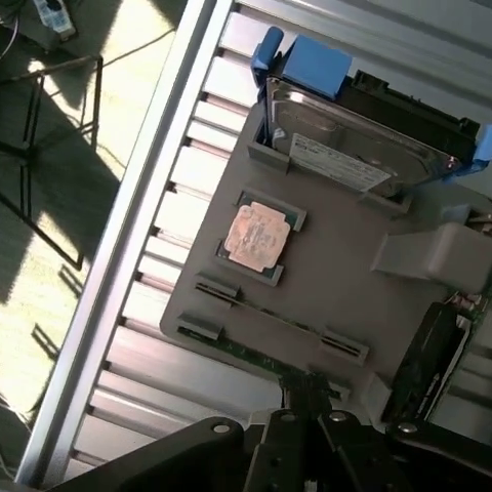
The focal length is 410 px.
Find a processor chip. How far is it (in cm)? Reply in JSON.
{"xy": [254, 243], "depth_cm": 31.6}
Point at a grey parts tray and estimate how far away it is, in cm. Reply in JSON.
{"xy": [327, 287], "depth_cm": 33.0}
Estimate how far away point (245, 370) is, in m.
0.335
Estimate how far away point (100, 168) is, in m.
1.166
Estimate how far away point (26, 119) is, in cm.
115.1
